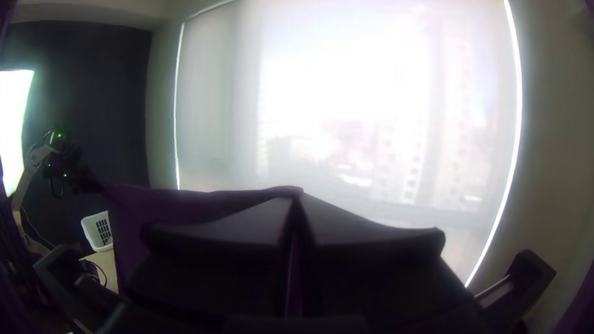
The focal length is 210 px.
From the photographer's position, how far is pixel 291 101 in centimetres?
91.4

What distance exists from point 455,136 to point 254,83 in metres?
0.915

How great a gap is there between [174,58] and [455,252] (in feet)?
6.712

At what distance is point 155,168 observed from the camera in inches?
60.01

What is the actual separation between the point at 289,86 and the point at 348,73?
0.856ft

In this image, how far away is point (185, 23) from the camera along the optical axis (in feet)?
3.989

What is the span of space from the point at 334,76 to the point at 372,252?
0.847 metres

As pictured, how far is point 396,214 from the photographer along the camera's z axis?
0.774m

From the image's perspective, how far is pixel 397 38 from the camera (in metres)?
0.693

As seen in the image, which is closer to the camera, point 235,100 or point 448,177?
point 448,177

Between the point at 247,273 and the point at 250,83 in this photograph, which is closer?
the point at 247,273

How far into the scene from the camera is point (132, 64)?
53.21 inches

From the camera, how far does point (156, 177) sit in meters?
1.540

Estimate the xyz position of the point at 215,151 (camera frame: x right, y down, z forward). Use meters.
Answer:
(-0.460, 0.053, 1.131)

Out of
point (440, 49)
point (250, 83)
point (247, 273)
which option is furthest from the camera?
point (250, 83)

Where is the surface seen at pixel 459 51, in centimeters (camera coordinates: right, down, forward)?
(62.3, -34.8, 58.7)

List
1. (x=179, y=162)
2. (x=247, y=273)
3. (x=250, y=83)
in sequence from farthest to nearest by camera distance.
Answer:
(x=179, y=162), (x=250, y=83), (x=247, y=273)

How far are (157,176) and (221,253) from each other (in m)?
1.922

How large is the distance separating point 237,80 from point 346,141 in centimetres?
63.2

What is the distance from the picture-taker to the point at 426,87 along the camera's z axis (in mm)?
675

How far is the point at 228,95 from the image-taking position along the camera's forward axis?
1.067 meters

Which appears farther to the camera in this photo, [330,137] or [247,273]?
[330,137]

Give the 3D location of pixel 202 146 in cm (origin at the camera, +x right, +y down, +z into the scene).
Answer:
(-57.0, 2.7, 117.9)
